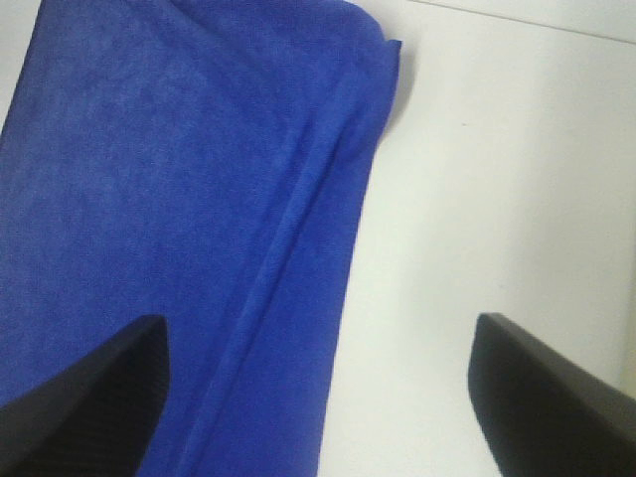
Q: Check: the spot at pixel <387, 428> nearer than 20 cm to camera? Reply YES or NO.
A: NO
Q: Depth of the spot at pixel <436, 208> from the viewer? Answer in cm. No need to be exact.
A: 37 cm
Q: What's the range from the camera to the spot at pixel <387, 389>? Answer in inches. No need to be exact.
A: 14 in
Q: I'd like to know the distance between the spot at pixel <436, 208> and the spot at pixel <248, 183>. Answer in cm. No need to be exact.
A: 14 cm
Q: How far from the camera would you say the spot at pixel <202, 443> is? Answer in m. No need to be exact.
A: 0.37 m
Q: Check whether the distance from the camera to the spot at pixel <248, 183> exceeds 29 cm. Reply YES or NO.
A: YES
